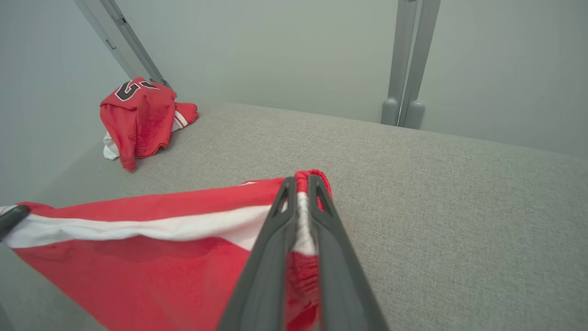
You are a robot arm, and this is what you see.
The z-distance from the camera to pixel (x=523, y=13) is 369 mm.
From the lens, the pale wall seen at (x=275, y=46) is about 645 mm away.
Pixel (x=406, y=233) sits 239 mm from the camera.
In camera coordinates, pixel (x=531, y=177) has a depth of 263 mm.
